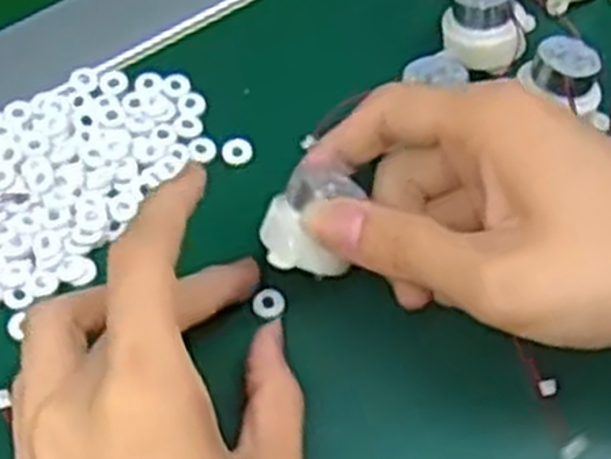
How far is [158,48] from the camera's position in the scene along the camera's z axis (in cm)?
40.6

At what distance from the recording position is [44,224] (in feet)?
1.19

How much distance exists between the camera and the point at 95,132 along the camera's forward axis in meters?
0.38

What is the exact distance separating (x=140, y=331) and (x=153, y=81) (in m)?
0.16

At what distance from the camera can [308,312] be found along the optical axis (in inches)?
13.73

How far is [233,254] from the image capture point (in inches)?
13.66

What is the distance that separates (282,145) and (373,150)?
58 millimetres

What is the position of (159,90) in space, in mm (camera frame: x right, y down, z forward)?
(-54, -52, 395)

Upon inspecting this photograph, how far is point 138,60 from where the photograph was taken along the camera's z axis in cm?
40.1

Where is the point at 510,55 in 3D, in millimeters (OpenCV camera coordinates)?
(78, -65, 384)

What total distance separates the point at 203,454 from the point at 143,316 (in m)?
0.04

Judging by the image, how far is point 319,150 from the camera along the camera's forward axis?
0.34 metres

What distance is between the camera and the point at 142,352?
0.26 meters

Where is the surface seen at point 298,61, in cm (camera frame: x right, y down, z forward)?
(-0.2, -6.5, 40.4)

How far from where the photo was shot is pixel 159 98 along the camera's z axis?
0.39 m

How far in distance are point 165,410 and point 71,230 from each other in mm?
120
